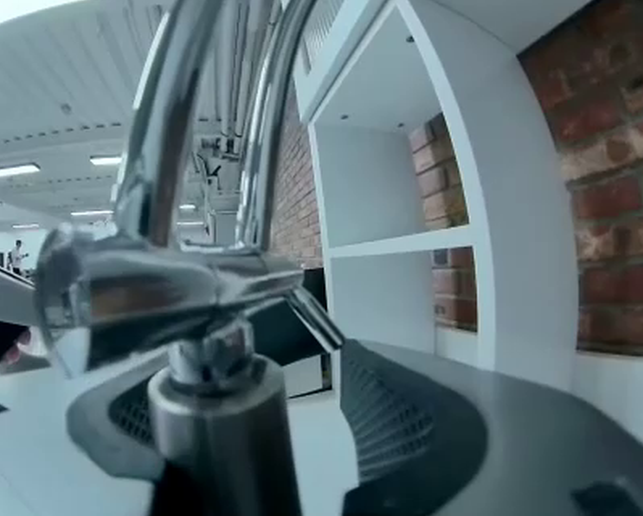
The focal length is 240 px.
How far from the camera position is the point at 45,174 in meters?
2.279

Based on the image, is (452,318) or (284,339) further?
(452,318)

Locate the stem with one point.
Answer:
(223, 461)

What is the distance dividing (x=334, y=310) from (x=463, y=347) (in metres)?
0.252

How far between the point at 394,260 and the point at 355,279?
0.085 metres

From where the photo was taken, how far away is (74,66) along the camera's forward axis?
1074mm

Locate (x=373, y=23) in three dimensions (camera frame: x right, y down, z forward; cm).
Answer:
(7.3, -25.9, 20.6)

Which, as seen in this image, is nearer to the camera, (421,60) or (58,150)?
(421,60)

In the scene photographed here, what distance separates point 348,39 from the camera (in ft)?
0.773

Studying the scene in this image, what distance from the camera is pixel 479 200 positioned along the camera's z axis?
16.3cm

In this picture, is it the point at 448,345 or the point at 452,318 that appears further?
the point at 452,318

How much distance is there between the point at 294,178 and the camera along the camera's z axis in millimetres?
1488

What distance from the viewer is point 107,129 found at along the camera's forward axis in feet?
6.825

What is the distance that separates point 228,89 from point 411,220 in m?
2.054

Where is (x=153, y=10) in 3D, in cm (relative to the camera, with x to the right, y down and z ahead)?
(-112.8, -179.1, 94.7)

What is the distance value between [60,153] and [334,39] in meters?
4.086

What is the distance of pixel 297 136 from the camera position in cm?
134.5

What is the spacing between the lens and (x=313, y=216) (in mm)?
1251
